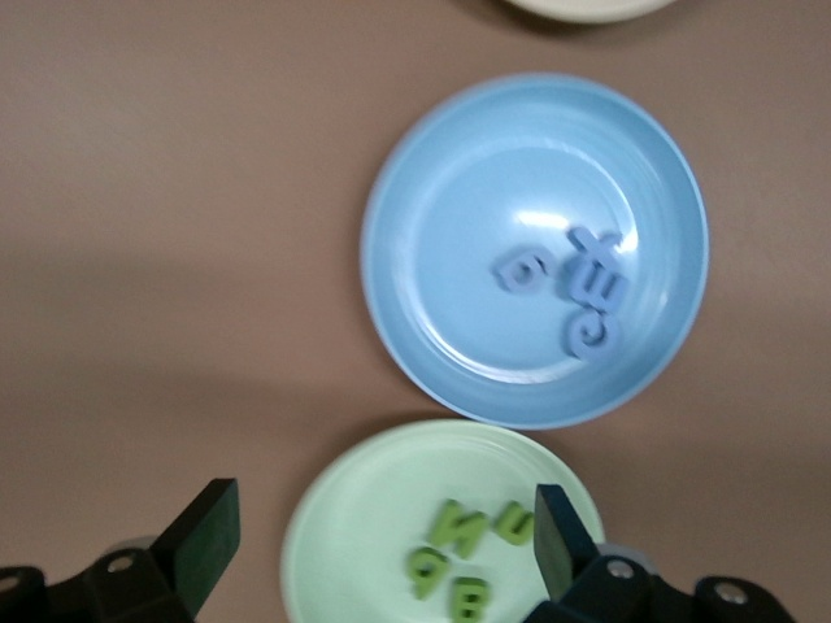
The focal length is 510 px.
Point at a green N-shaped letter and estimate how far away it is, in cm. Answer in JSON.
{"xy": [460, 528], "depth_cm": 31.9}
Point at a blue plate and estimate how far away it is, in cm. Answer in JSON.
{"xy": [535, 247], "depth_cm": 30.3}
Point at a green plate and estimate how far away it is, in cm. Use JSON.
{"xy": [368, 513], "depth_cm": 32.1}
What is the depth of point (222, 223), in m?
0.295
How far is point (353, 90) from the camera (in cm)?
28.8
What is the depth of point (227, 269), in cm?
29.9
